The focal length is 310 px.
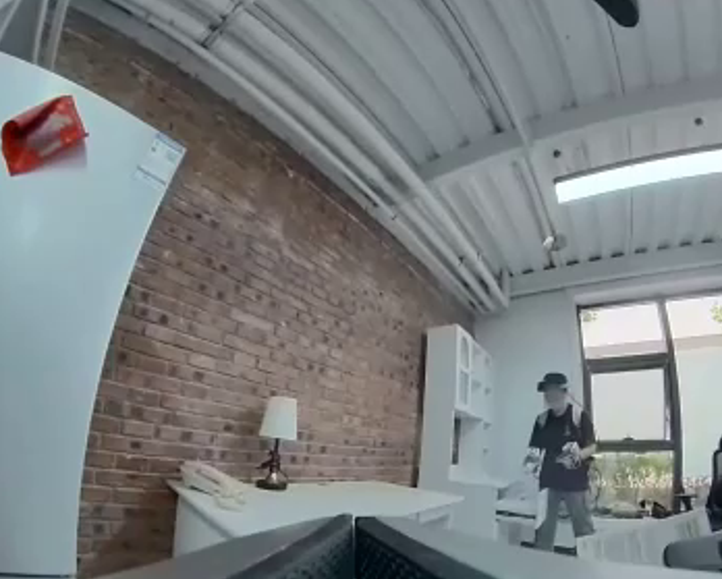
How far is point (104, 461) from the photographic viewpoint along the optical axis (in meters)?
0.71

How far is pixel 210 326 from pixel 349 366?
2.725ft

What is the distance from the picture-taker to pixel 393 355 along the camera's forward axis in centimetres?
207.2

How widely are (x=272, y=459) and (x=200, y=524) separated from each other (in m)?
0.45

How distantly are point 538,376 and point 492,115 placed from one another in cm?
231.5

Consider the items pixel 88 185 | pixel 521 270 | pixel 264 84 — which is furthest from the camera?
pixel 521 270

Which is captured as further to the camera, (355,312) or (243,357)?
(355,312)

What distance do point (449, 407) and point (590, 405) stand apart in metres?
1.87

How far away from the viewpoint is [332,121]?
1.78 metres

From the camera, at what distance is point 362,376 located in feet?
5.82

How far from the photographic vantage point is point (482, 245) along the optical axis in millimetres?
2985

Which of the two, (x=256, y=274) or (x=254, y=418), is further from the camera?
(x=256, y=274)

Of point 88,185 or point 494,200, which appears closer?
point 88,185

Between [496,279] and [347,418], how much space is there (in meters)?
2.43

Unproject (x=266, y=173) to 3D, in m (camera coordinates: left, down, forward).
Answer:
(0.466, -0.603, 1.567)

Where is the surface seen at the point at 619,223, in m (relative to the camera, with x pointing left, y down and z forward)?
(-2.213, -0.680, 2.366)

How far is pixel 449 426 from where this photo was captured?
1.95m

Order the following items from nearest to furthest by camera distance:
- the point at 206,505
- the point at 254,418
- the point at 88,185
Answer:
1. the point at 88,185
2. the point at 206,505
3. the point at 254,418

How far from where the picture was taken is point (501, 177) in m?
2.24

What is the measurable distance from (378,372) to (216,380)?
106.8 cm

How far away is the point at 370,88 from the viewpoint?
1.77 m

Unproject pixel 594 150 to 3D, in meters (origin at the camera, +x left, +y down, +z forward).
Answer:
(-1.526, -0.992, 1.835)

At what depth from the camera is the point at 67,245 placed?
38.8 cm
